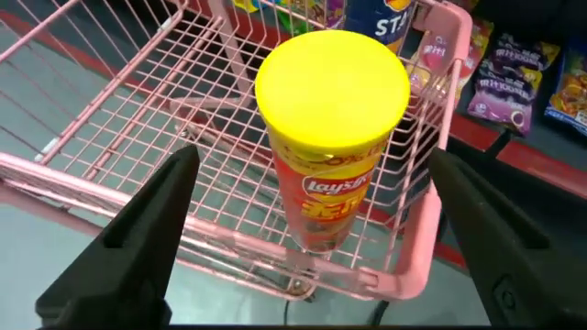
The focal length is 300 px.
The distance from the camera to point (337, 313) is 849 mm.
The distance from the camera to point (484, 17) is 649 mm.
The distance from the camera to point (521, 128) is 508 mm.
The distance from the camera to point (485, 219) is 88 mm.
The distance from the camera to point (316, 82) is 133 mm.
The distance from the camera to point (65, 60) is 1123 mm.
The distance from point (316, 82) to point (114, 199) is 150 mm.
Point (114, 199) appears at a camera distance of 190 mm.
